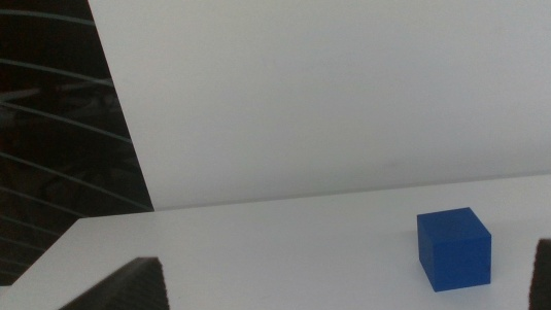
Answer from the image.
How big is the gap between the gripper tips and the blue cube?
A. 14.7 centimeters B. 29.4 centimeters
B.
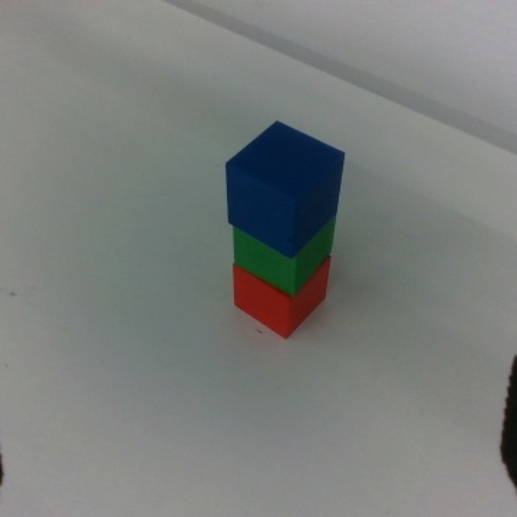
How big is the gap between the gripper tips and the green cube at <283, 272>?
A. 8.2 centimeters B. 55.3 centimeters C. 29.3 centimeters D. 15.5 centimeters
C.
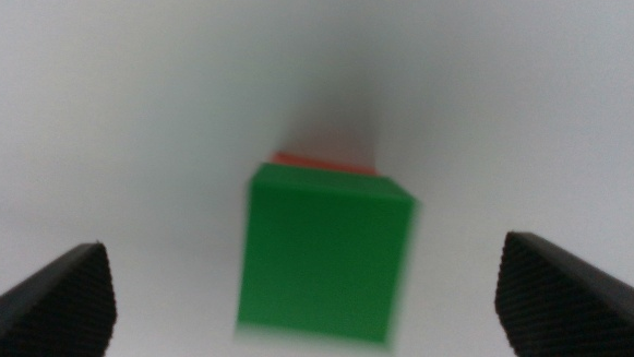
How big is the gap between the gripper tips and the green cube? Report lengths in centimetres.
3.4 centimeters
